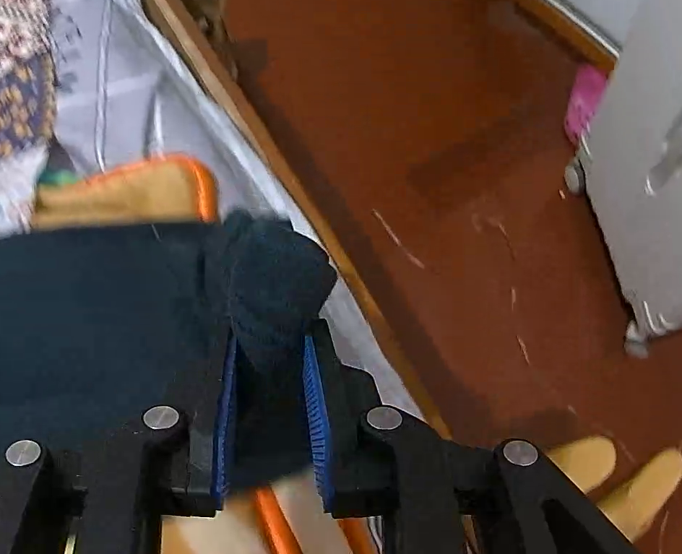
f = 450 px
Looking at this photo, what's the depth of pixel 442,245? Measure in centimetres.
The depth is 74.7 centimetres.
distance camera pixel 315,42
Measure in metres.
Looks like 0.940 metres.
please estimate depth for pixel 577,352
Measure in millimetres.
It's roughly 666 millimetres from the lens.
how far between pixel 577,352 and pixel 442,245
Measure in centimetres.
approx 30.3 centimetres
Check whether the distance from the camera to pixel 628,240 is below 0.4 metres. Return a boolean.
false
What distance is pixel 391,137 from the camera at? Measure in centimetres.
About 83.0 centimetres from the camera.
